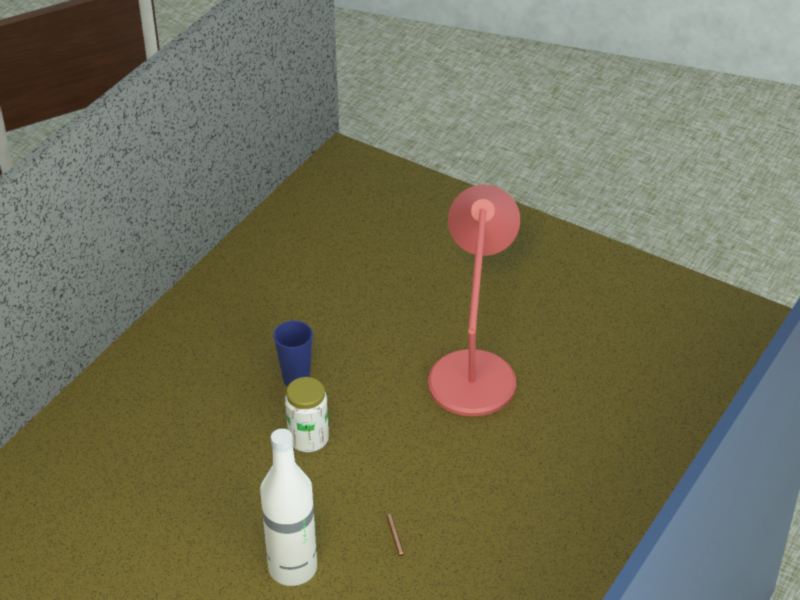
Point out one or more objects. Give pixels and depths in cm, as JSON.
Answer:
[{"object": "cup", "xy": [294, 349], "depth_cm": 273.9}, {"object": "bottle", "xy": [288, 516], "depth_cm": 240.1}]

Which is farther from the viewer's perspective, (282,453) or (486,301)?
(486,301)

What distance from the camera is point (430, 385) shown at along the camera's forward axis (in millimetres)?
2800

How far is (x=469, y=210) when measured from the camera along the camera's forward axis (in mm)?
2796

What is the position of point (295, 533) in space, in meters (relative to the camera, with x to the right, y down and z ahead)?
(-0.155, 0.347, 2.432)

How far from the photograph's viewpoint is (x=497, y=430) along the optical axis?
2.745 metres

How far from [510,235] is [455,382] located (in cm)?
27.7

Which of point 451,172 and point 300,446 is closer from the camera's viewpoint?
point 300,446

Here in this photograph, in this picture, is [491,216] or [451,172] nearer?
[491,216]

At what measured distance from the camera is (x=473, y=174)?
4.498m

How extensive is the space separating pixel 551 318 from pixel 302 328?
0.465 meters

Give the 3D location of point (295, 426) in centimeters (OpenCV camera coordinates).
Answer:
(-17.1, 20.6, 267.0)

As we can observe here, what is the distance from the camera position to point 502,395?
9.117 feet

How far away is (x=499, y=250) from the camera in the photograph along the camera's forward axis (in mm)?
2863

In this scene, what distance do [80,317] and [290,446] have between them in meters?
0.618

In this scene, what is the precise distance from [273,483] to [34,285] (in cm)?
56.1

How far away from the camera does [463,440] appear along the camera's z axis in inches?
107.47

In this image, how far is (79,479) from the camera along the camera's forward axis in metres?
2.674
